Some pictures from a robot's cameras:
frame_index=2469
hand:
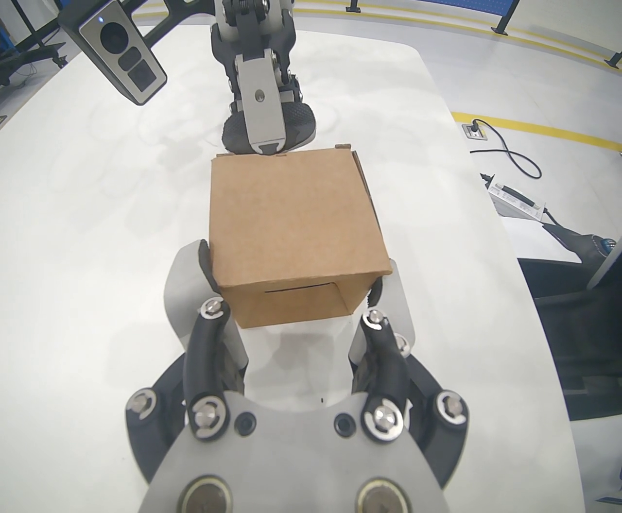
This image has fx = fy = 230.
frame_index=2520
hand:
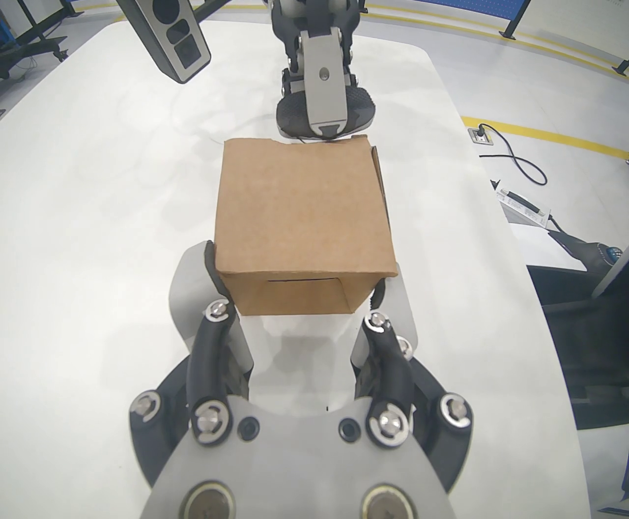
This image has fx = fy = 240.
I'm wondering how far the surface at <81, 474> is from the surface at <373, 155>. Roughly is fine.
~10 inches.
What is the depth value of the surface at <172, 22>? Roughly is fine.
~5 inches.
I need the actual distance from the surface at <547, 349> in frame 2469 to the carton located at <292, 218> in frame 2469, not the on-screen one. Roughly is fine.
~9 inches.
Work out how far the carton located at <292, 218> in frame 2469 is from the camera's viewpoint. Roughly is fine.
~5 inches.
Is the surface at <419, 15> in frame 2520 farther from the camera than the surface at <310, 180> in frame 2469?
Yes.
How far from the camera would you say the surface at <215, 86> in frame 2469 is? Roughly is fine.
~12 inches.
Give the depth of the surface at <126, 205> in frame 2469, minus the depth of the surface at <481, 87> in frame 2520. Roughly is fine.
-51 inches.
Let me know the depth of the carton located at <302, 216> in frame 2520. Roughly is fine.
~4 inches.
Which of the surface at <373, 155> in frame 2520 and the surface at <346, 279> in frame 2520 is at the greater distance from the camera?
The surface at <373, 155> in frame 2520.
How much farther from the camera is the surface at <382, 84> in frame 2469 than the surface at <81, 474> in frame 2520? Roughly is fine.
9 inches.
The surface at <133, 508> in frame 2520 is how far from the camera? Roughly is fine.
~4 inches.
